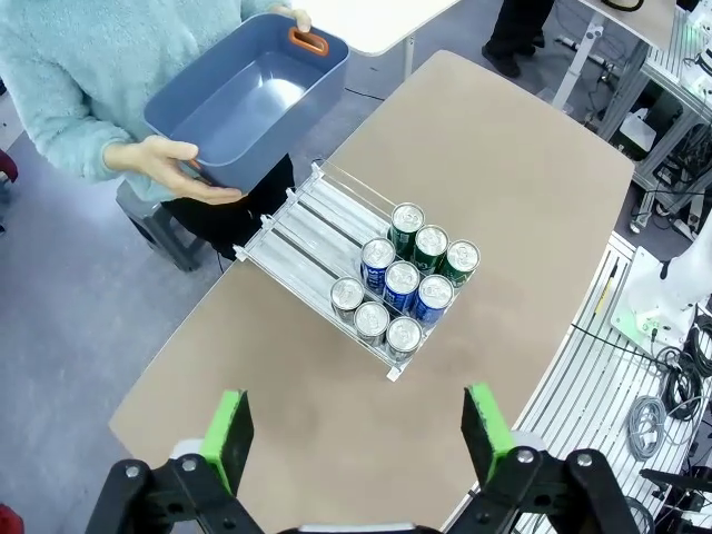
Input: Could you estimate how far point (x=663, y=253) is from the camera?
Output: I'd estimate 1.662 meters.
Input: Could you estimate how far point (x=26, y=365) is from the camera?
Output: I'd estimate 1.521 meters.
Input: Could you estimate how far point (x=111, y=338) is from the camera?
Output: I'd estimate 1.591 meters.
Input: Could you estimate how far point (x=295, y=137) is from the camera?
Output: I'd estimate 0.545 meters.
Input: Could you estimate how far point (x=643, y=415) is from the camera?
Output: I'd estimate 0.724 meters.
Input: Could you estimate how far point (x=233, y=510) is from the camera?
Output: I'd estimate 0.081 meters.
